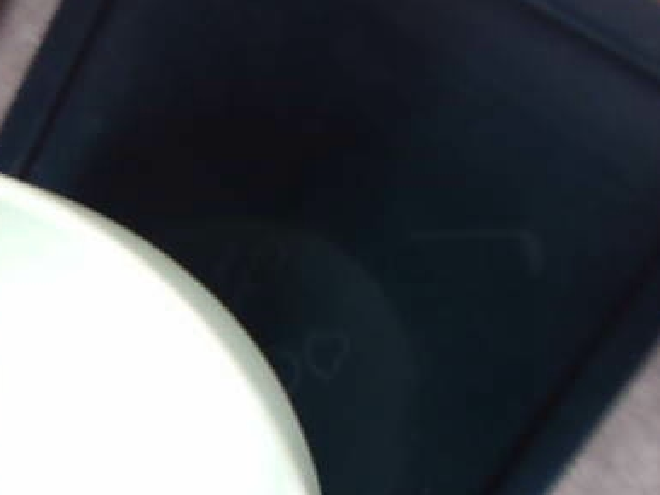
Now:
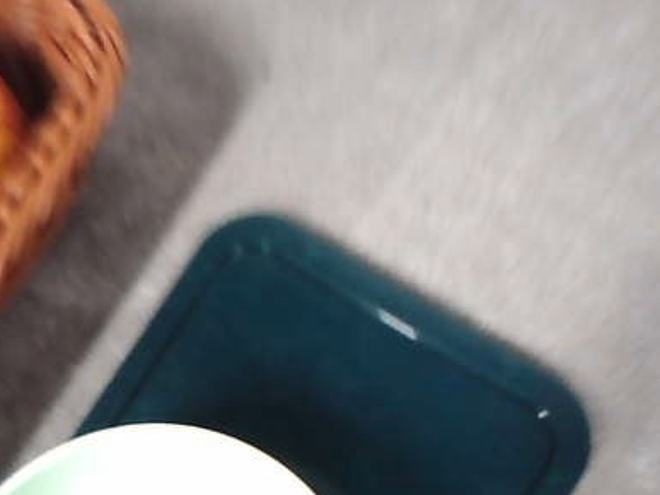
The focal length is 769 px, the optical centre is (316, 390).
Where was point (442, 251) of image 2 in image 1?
out of view
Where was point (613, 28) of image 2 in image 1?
out of view
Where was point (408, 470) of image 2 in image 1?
[472, 215]
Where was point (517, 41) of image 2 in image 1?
out of view
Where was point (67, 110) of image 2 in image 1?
out of view
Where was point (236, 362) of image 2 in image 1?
[201, 52]
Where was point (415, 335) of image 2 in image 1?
out of view
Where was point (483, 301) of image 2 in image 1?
out of view
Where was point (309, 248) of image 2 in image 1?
out of view
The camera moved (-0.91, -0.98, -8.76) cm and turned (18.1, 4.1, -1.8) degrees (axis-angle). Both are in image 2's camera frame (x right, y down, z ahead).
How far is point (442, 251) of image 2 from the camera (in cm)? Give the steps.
Match in image 1: out of view, so can't triangulate
Depth by eye ~ 28.1 cm
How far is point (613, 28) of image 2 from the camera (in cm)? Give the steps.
Match in image 1: out of view, so can't triangulate
Depth by eye ~ 28.7 cm
